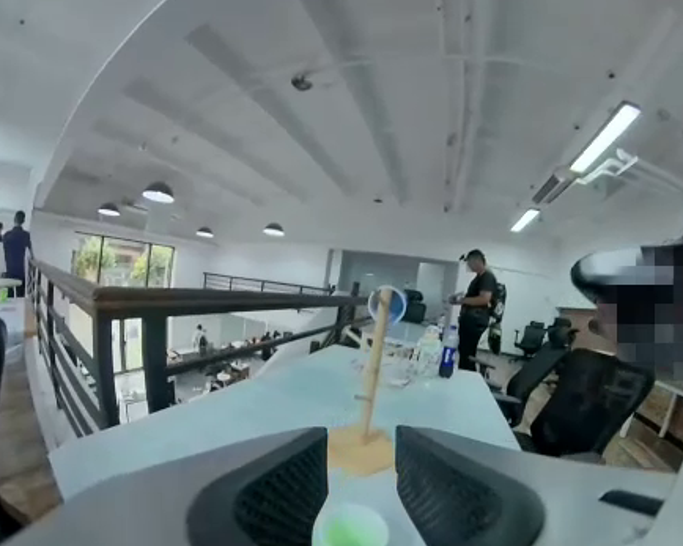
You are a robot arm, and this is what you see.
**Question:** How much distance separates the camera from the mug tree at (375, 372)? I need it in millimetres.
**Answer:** It's roughly 419 millimetres from the lens.

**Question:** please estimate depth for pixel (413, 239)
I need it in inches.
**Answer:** Roughly 225.5 inches.

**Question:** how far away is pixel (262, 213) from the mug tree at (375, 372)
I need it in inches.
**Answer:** Just about 274.6 inches.

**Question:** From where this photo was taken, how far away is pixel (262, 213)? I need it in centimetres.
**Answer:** Its depth is about 671.1 centimetres.

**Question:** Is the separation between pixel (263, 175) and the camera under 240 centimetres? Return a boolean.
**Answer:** false

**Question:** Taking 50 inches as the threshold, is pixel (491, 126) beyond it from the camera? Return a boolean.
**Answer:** true

